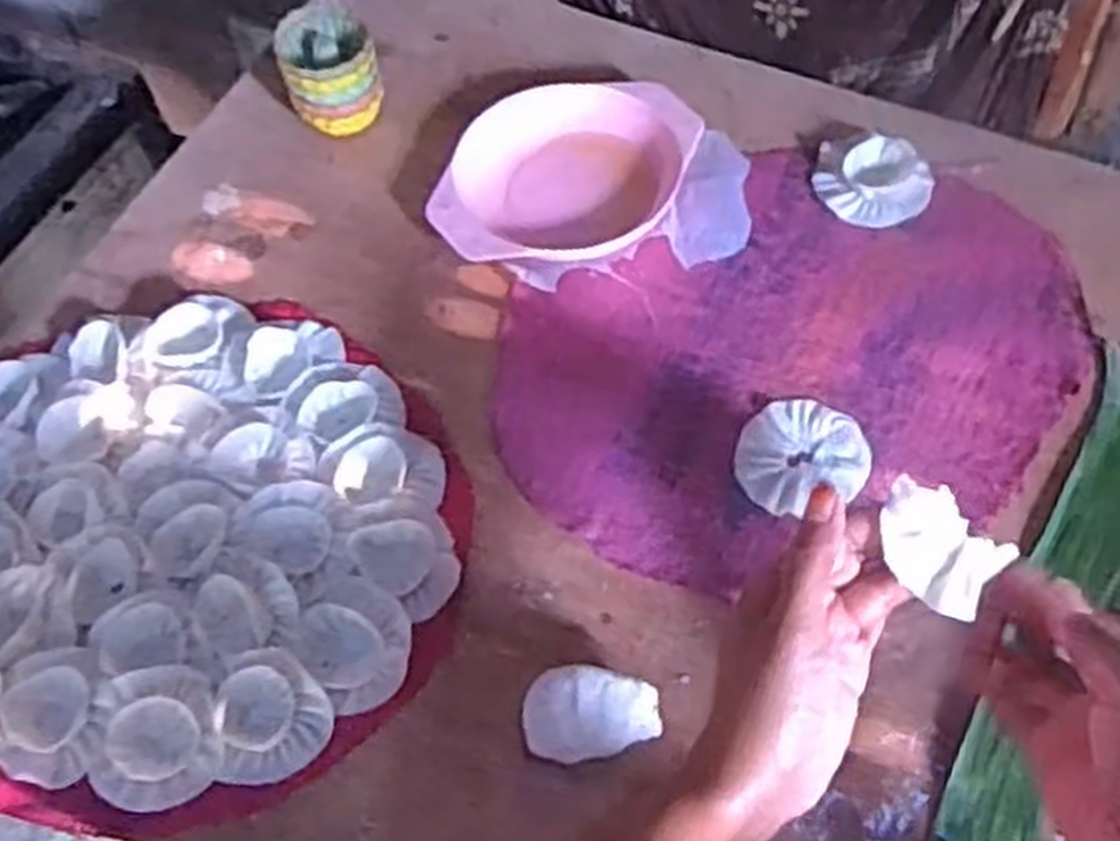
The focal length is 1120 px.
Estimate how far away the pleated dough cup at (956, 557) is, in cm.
45.1
